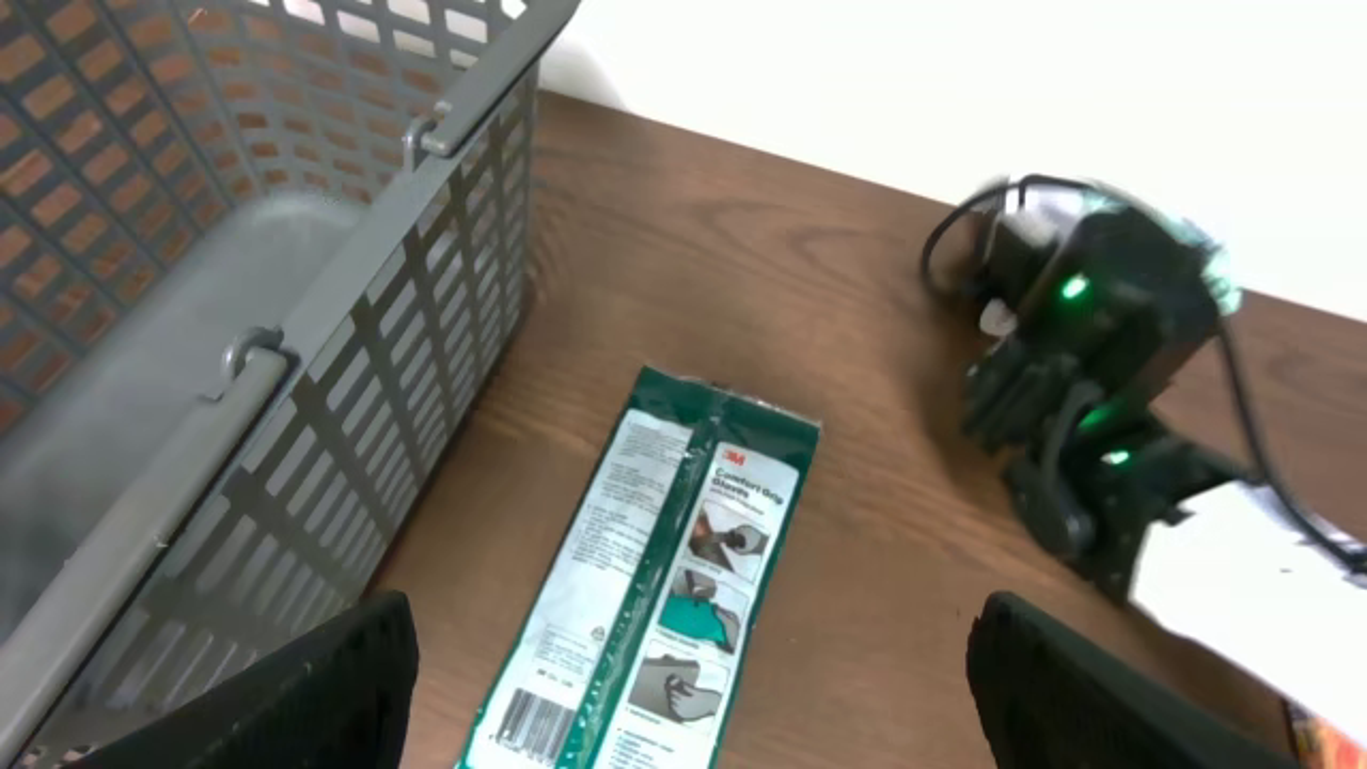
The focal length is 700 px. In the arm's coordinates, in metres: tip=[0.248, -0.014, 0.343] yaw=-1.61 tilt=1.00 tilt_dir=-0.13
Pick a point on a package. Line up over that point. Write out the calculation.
Package: pixel (620, 676)
Spot straight below the gripper: (591, 756)
Gap right in the image ≈ 0.012 m
Gap up in the image ≈ 0.043 m
Image right, in the arm's axes = (cos(yaw), sin(yaw)) = (cos(-1.61), sin(-1.61)) = (-0.039, -0.999)
Image up, in the arm's axes = (-sin(yaw), cos(yaw)) = (0.999, -0.039)
Move = gap right · image right + gap up · image up = 0.012 · (-0.039, -0.999) + 0.043 · (0.999, -0.039) = (0.042, -0.014) m
Target = tip + move = (0.248, -0.014) + (0.042, -0.014) = (0.290, -0.028) m
Length of the move = √(0.042² + (-0.014)²) = 0.044 m
Lined up before the move (within 0.02 m)? 0.044 ≥ 0.02, so no
